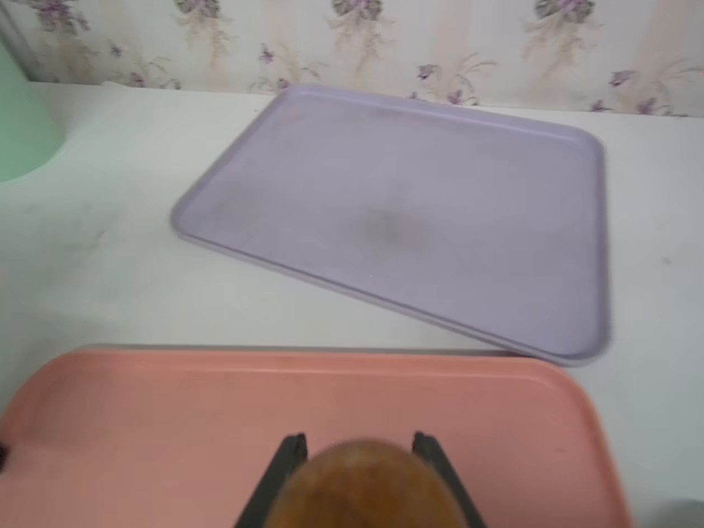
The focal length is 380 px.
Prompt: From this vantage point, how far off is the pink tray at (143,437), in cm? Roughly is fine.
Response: It's about 24cm away.

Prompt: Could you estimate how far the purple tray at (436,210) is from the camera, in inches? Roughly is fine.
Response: Roughly 14in.

